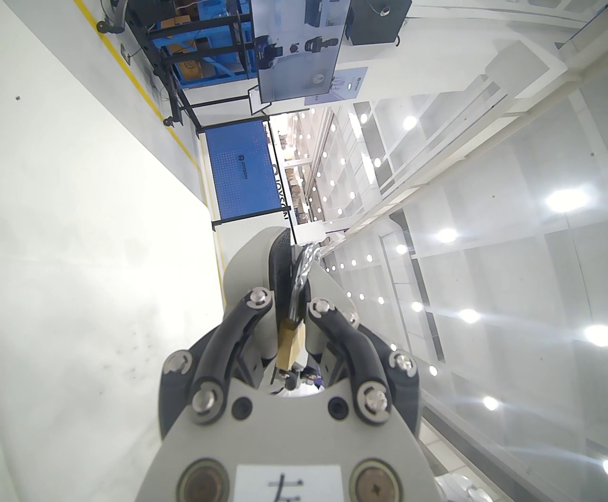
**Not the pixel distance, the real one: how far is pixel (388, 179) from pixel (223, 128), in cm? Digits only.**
331.0

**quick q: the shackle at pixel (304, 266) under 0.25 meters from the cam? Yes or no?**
Yes.

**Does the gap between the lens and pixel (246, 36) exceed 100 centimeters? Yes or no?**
Yes.

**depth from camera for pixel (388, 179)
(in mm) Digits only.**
4659

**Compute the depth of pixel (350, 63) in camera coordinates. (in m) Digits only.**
2.754

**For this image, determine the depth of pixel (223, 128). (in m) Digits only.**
3.461

